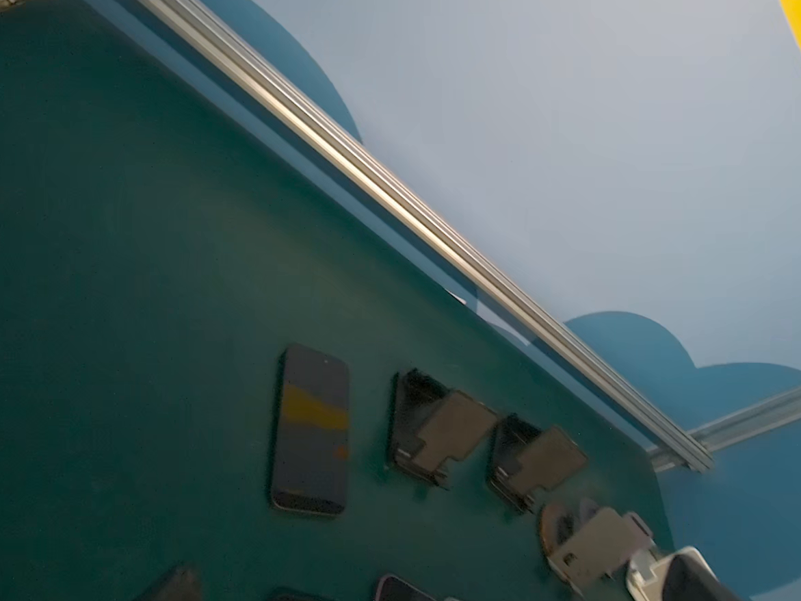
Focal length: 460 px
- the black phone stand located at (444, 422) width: 9.1 centimetres
